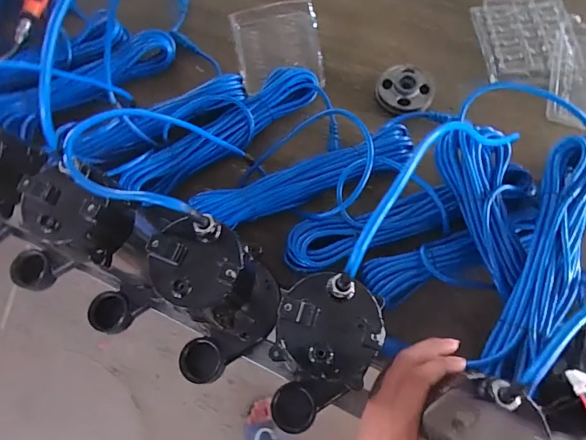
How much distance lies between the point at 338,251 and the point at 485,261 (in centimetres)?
18.2

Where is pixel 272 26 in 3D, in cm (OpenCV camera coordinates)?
(-3.9, -35.4, 76.2)

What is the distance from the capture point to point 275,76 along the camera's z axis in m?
0.68

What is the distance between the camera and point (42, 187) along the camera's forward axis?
38.6 cm

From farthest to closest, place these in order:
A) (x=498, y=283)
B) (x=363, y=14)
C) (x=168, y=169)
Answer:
(x=363, y=14), (x=168, y=169), (x=498, y=283)

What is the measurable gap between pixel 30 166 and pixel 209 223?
0.835 ft

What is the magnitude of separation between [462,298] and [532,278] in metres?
0.11

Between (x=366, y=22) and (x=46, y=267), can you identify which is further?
(x=366, y=22)

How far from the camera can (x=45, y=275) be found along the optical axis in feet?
1.86

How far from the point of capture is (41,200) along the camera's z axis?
0.38 metres

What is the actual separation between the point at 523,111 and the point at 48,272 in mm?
748

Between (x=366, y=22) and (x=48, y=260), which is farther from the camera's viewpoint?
(x=366, y=22)

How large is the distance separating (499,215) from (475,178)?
5.4cm

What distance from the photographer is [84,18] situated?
2.458 ft

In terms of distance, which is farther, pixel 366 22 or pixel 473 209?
pixel 366 22

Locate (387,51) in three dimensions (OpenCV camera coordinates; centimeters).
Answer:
(16.9, -30.3, 76.1)

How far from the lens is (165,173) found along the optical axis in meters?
0.62

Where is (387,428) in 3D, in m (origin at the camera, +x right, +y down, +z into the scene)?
(0.074, 0.165, 0.335)

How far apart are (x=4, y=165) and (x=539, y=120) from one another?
0.73m

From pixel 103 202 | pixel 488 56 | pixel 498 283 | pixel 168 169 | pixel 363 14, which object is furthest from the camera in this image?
pixel 363 14

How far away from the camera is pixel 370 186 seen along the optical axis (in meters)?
0.66

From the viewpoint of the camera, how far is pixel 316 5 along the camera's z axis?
0.82 m

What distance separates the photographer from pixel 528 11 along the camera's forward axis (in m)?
0.74
